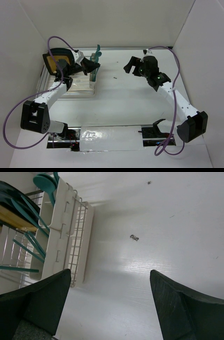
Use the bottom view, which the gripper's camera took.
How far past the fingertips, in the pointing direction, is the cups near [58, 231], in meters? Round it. 0.18 m
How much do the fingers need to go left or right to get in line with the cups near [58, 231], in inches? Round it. Left: 5 in
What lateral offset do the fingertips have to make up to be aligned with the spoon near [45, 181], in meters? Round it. Left: 0.14 m
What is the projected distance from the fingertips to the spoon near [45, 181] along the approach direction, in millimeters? 209 mm
